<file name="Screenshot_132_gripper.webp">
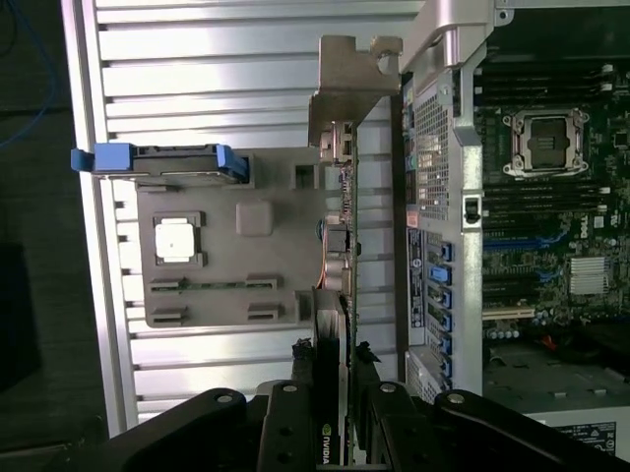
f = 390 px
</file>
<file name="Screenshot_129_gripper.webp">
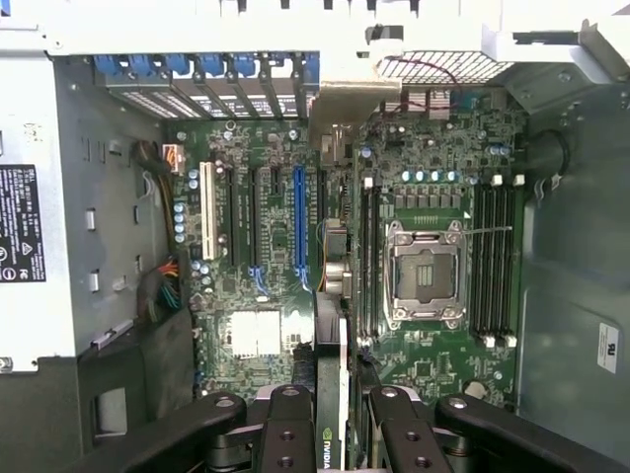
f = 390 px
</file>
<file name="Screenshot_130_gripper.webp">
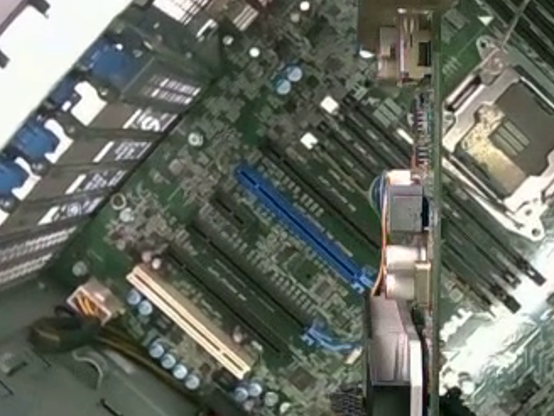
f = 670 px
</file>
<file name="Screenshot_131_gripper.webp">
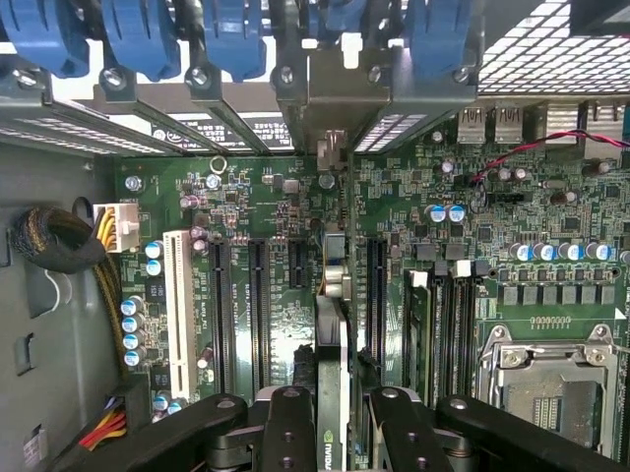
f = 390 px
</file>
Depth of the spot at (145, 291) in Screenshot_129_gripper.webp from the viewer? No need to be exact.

approx. 12 in

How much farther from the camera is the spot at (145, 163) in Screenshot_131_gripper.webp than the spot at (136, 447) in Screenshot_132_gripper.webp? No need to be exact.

5 in

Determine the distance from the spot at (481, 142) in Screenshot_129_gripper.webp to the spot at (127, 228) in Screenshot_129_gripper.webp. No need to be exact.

approx. 12 in

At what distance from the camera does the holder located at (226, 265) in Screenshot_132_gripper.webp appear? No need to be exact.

approx. 18 in

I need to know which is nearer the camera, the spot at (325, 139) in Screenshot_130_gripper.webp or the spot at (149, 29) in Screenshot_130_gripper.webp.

the spot at (149, 29) in Screenshot_130_gripper.webp

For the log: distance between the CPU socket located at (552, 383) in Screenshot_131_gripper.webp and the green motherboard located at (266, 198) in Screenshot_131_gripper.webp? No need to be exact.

approx. 7 in

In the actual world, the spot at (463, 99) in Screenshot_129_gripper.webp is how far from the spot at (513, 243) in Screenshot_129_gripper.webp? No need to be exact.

approx. 5 in

